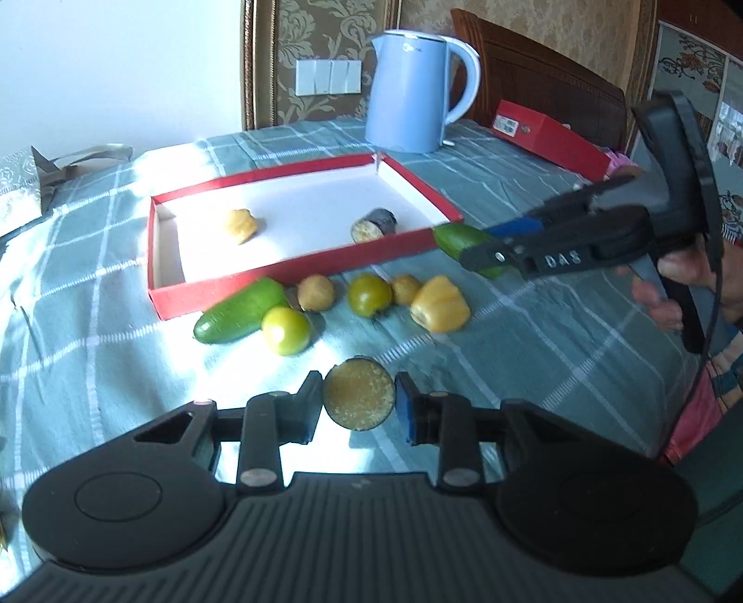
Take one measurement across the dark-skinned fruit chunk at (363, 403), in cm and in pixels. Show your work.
Physical size: about 3.0 cm
Edges: (342, 362), (376, 427)
Size in pixels = sqrt((376 - 342)^2 + (427 - 362)^2) = 73 px
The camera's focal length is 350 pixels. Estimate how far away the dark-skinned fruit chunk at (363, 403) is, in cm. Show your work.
Distance from the camera = focal length * physical size / size in pixels = 350 * 3.0 / 73 = 14.4 cm
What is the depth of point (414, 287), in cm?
28.4
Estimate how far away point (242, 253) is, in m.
0.33
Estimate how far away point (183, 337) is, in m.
0.25
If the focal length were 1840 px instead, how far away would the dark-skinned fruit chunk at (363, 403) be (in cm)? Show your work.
Distance from the camera = focal length * physical size / size in pixels = 1840 * 3.0 / 73 = 75.6 cm
